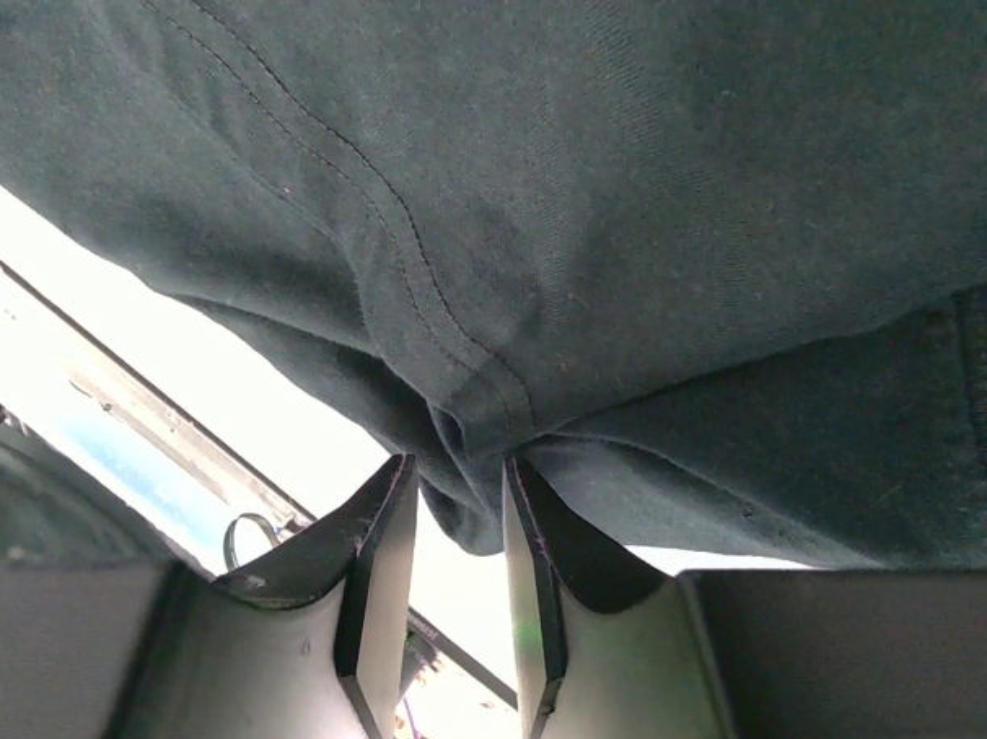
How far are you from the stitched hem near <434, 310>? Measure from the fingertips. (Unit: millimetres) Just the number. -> 39
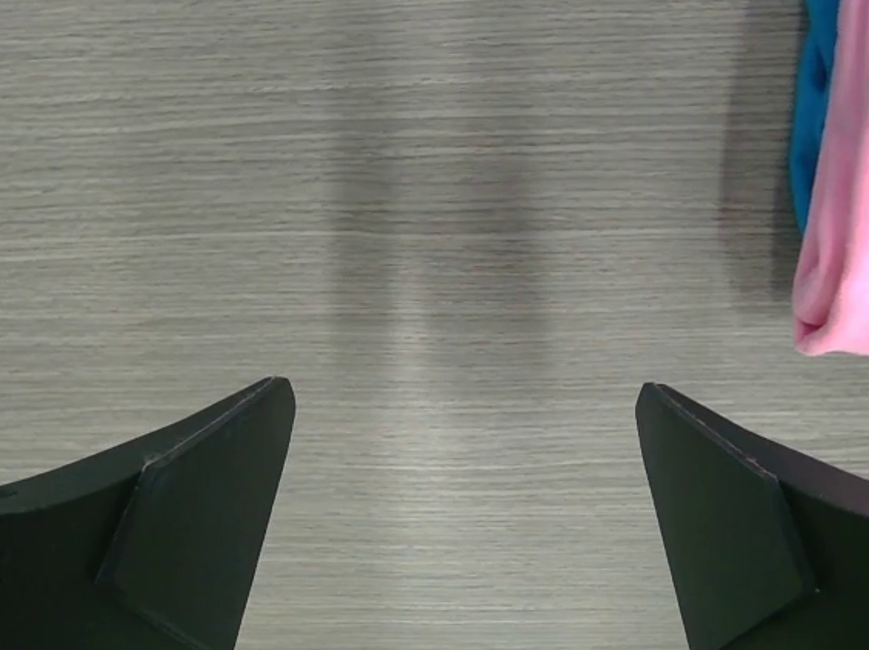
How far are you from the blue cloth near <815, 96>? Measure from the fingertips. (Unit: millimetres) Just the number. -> 173
